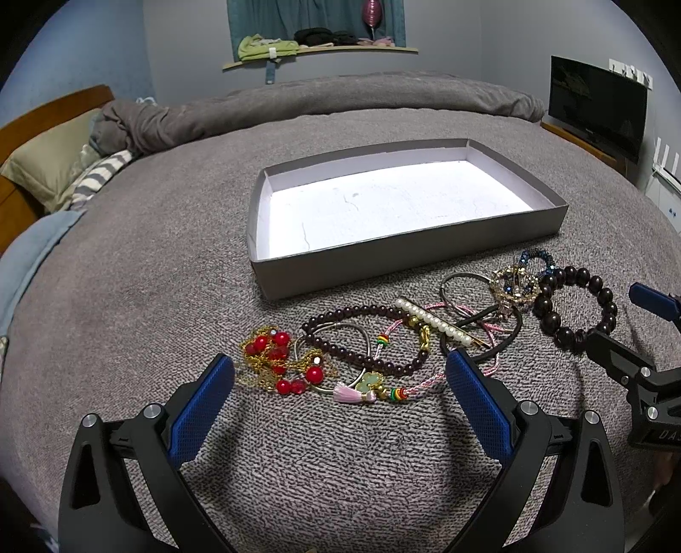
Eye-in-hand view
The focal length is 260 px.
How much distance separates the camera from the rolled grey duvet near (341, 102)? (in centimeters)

64.3 cm

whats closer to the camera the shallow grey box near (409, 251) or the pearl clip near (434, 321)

the pearl clip

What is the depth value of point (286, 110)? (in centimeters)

64.1 cm

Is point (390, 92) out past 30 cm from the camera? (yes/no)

yes

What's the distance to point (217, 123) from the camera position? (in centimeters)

63.0 cm

